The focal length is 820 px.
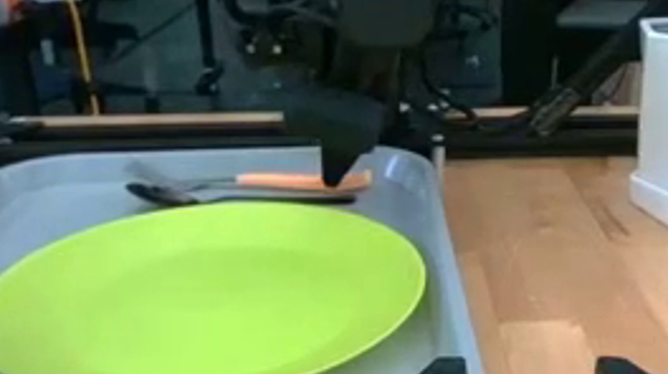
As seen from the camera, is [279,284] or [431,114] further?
[431,114]

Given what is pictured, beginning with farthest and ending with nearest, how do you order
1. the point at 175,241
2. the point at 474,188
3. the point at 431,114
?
the point at 431,114 > the point at 474,188 > the point at 175,241

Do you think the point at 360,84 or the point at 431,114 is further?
the point at 431,114

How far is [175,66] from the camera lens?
351.5 centimetres

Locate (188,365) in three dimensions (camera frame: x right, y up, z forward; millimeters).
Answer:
(-73, -91, 426)

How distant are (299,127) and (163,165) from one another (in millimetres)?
204

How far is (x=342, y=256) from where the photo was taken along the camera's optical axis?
534 mm

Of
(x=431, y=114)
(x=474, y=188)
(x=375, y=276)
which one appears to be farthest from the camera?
(x=431, y=114)

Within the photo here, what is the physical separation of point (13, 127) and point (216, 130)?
197 millimetres

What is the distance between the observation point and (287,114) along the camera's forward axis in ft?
1.78

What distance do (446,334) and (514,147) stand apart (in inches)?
13.56

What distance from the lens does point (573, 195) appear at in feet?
2.08

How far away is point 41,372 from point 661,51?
431 millimetres

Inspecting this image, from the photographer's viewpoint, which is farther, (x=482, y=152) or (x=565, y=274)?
(x=482, y=152)

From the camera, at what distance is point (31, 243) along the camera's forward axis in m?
0.60

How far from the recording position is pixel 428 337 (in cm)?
44.3

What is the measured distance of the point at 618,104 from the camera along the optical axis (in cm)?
79.5

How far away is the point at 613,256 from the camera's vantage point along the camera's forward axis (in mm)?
523

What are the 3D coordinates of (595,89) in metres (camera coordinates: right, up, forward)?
(0.246, 0.092, 0.750)

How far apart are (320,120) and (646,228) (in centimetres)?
24.4

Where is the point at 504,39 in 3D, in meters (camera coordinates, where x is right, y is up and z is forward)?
(0.238, 0.204, 1.127)

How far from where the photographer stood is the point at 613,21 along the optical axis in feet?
3.46

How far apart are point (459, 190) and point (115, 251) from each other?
0.27 meters
